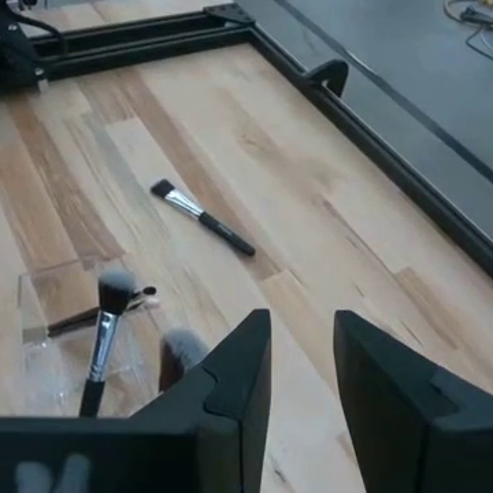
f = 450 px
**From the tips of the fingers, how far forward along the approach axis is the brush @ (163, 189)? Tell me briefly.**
35.0cm forward.

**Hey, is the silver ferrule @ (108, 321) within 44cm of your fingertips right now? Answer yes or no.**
yes

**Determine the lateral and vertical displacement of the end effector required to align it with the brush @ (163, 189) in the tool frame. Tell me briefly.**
Move the gripper 11.0cm left and 4.7cm down.

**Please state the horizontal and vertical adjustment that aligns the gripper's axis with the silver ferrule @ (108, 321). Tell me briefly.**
The gripper should go 10.0cm left and 7.5cm down.

